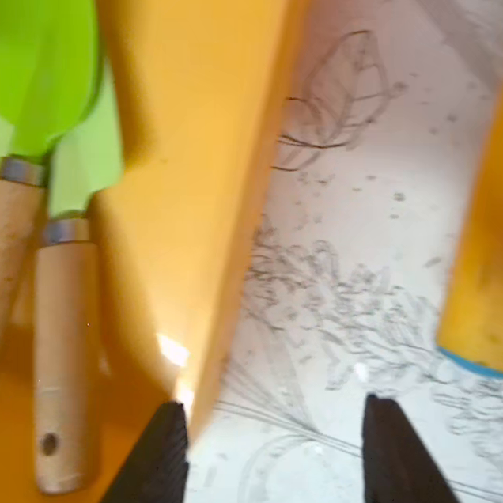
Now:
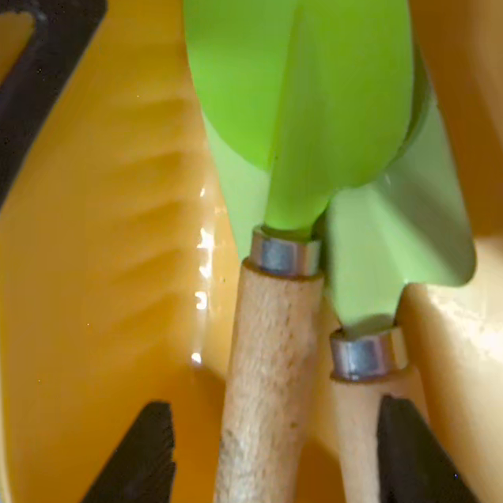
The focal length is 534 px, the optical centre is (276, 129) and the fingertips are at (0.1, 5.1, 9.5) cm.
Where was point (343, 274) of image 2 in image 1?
[56, 188]
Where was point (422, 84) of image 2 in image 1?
[101, 74]
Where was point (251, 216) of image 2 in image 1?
[1, 149]
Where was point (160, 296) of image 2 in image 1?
out of view
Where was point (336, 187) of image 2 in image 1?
[57, 132]
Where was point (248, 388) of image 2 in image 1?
out of view
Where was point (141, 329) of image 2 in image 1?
out of view
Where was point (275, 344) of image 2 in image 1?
[3, 222]
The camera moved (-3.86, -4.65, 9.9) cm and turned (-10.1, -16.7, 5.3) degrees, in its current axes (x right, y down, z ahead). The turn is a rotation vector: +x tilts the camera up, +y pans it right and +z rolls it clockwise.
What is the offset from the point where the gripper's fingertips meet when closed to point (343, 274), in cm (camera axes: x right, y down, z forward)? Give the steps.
Match in image 1: (56, 188)
Lens distortion: small
Corrected for the turn = (56, 188) rotated by (10.1, 16.7, -5.3) degrees = (225, 104)
Disparity in y = 104 − 274 = -170 px
Pixels from centre = 104 − 129 = -25 px
Depth = (focal length × move down − pixels from centre × move ahead) / disparity = (534 × (-4.65) − (-25) × 9.9) / (-170) = (-2483.1 − (-247.5)) / (-170) = -2235.6 / (-170) = 13.2 cm
Right of the camera ≈ 1.7 cm
Down from the camera ≈ 3.3 cm
From the fingertips = (right, down, depth) − fingertips = (1.7, 3.3, 13.2) − (0.1, 5.1, 9.5) = (1.6, -1.8, 3.7) cm
Would closing now pinch that exact spot? no
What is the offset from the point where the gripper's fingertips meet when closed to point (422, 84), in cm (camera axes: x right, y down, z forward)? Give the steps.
Match in image 1: (101, 74)
Lens distortion: small
Corrected for the turn = (101, 74) rotated by (10.1, 16.7, -5.3) degrees = (251, -10)
Disparity in x = 251 − 422 = -171 px
Pixels from centre = 251 − 276 = -25 px
Depth = (focal length × move right − pixels from centre × move ahead) / disparity = (534 × (-3.86) − (-25) × 9.9) / (-171) = (-2061.24 − (-247.5)) / (-171) = -1813.74 / (-171) = 10.6 cm
Right of the camera = (x − centre x) × depth / focal length = (422 − 276) × 10.6 / 534 = 2.9 cm
Down from the camera = (y − centre y) × depth / focal length = (84 − 129) × 10.6 / 534 = -0.9 cm
From the fingertips = (right, down, depth) − fingertips = (2.9, -0.9, 10.6) − (0.1, 5.1, 9.5) = (2.8, -6.0, 1.1) cm
Would closing now pinch that exact spot? no
